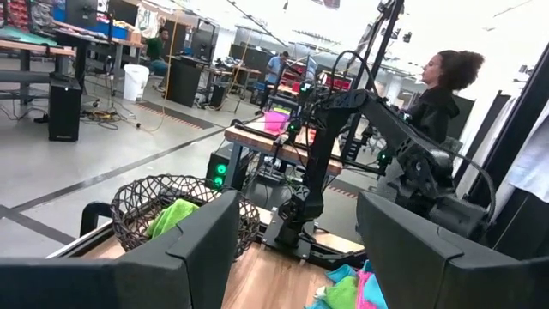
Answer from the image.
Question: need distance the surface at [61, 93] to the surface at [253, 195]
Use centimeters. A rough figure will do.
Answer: 217 cm

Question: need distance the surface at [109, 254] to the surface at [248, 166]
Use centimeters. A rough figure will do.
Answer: 212 cm

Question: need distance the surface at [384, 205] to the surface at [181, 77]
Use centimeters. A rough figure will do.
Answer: 598 cm

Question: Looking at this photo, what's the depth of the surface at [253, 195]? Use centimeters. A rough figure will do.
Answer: 258 cm

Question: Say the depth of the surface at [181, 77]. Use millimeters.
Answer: 5525 mm

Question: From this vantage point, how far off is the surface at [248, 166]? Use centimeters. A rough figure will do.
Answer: 268 cm

